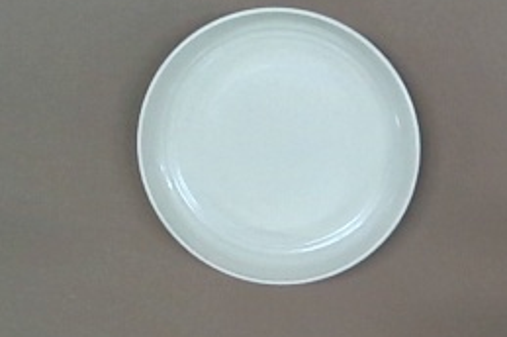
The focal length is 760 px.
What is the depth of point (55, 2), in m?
0.532
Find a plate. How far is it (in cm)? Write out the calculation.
Pixel: (278, 140)
Opposite edges: (138, 145), (419, 145)
Apparent span = 419 - 138 = 281 px
Real span ≈ 19.9 cm
Distance from the camera = focal length · real span / apparent span = 760 · 19.9 / 281 = 53.8 cm
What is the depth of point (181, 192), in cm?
55.6
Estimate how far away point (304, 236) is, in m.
0.571
